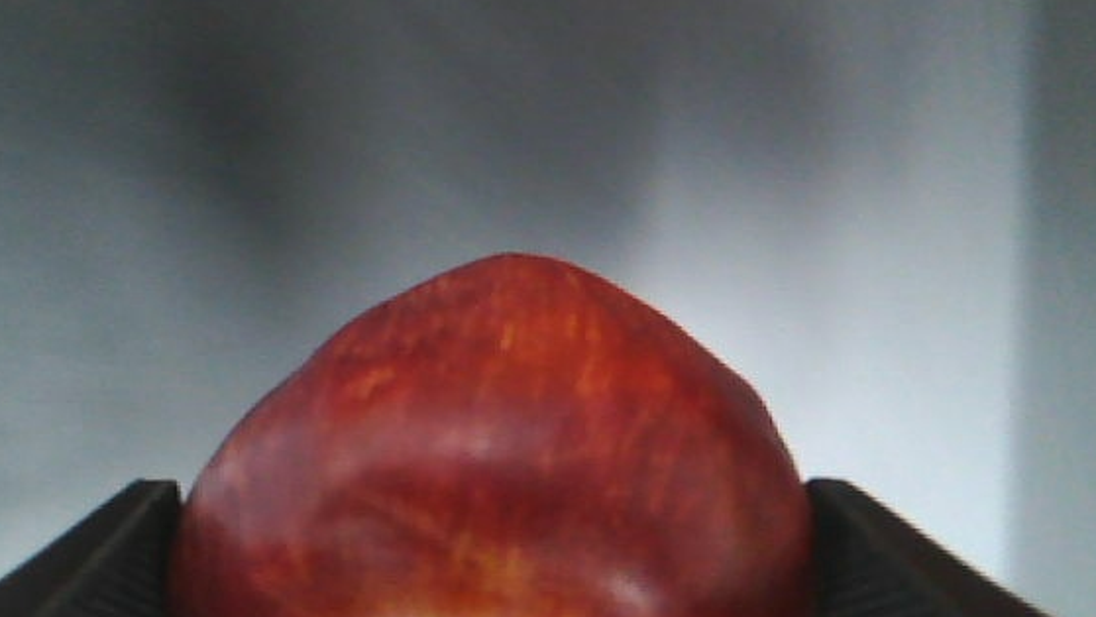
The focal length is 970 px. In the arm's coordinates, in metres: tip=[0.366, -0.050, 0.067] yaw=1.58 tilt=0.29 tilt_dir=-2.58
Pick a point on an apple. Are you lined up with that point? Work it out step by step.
Apple: at (492, 439)
Where the gripper would land: (503, 559)
Gap right in the image ≈ 0.002 m
Gap up in the image ≈ 0.021 m
Image right, in the arm's axes = (cos(yaw), sin(yaw)) = (cos(1.58), sin(1.58)) = (-0.009, 1.000)
Image up, in the arm's axes = (-sin(yaw), cos(yaw)) = (-1.000, -0.009)
Move = gap right × image right + gap up × image up = 0.002 × (-0.009, 1.000) + 0.021 × (-1.000, -0.009) = (-0.021, 0.002) m
Goal = tip + move = (0.366, -0.050) + (-0.021, 0.002) = (0.345, -0.048) m
Distance to move = √((-0.021)² + 0.002²) = 0.021 m
Lined up (within 0.02 m)? 0.021 ≥ 0.02, so no
